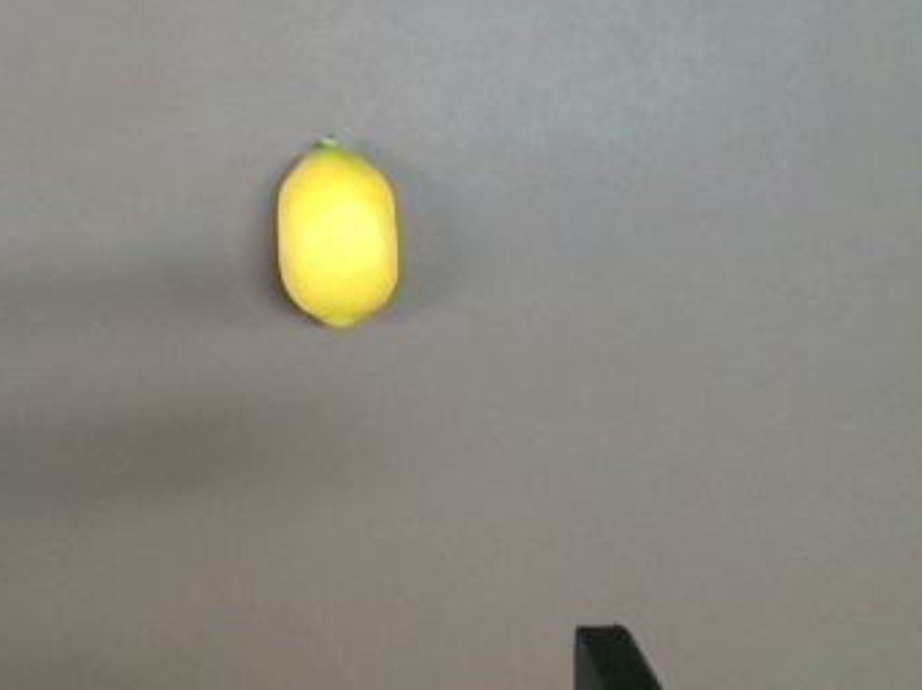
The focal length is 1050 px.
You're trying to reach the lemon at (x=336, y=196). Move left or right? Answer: right
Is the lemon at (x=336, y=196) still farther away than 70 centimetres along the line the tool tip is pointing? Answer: No.
